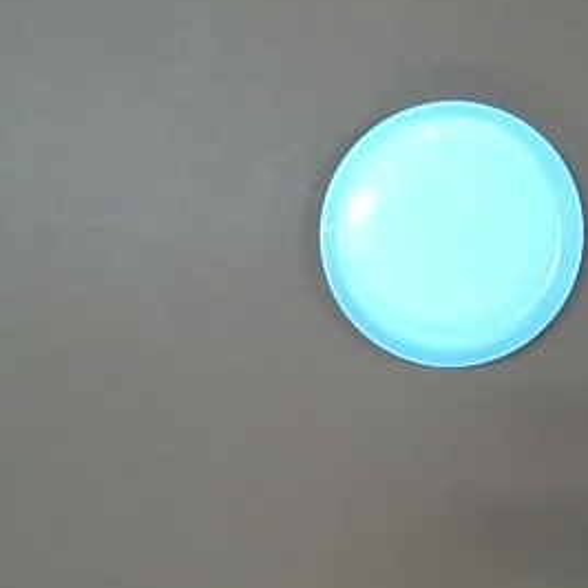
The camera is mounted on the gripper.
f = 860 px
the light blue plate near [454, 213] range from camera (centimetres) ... 61.4
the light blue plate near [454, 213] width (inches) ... 7.3
